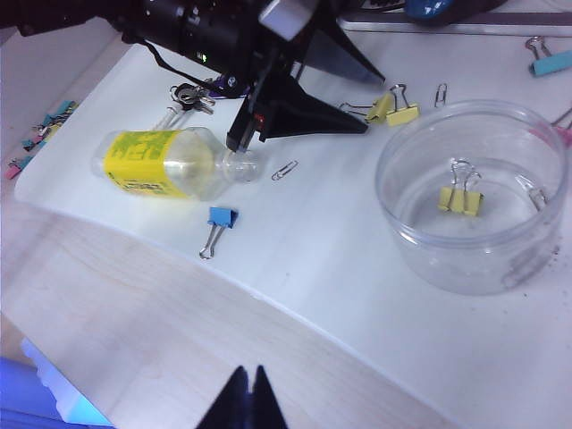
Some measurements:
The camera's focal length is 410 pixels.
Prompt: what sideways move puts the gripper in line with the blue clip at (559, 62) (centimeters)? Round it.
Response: Should be 20 cm right.

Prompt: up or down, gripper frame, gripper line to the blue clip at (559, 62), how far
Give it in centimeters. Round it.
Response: The blue clip at (559, 62) is 2 cm up.

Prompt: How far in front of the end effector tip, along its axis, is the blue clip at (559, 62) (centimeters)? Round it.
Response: The blue clip at (559, 62): 26 cm.

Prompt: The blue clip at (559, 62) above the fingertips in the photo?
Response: Yes.

